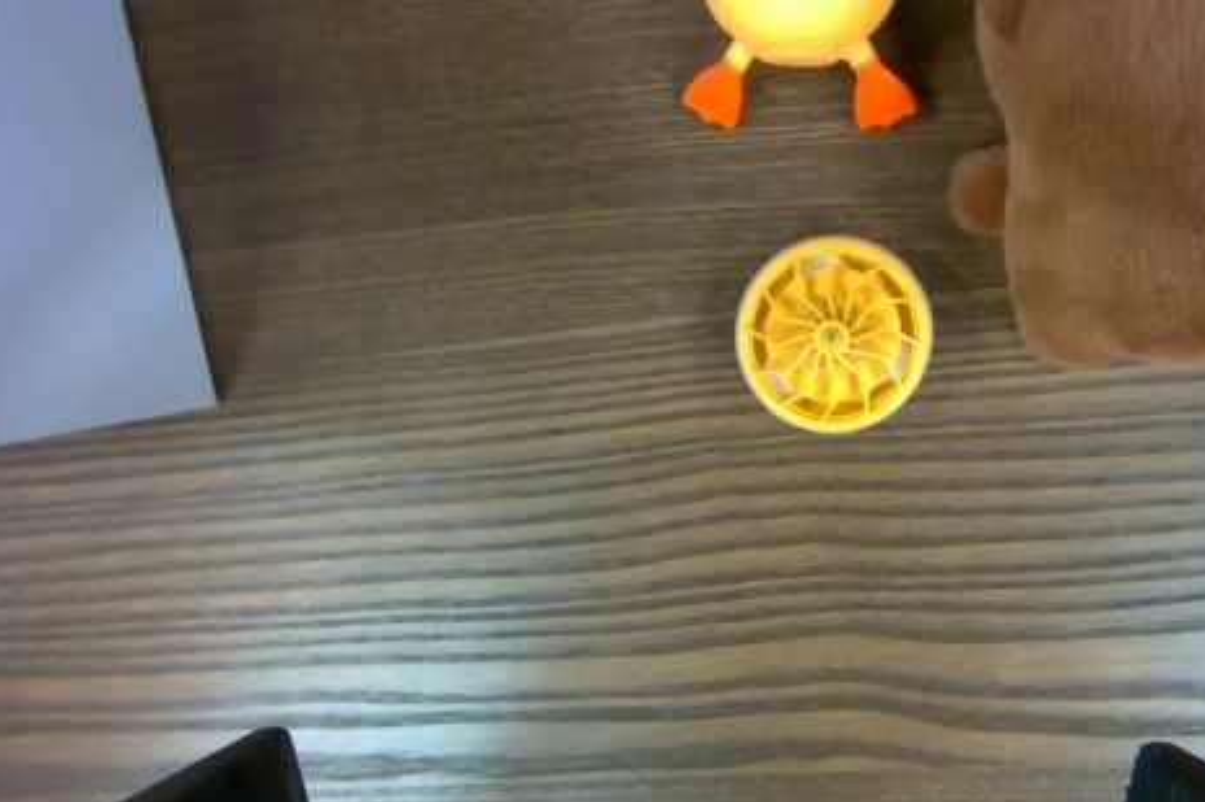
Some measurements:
A gripper closing on the small yellow disc needs an opening of about 5.0 centimetres.
From the viewpoint of this photo, the small yellow disc is 21.9 centimetres away.
The z-distance from the camera to the yellow duck toy is 19.9 centimetres.
Between the yellow duck toy @ 819,37 and the small yellow disc @ 834,307, the distance is 6.4 centimetres.
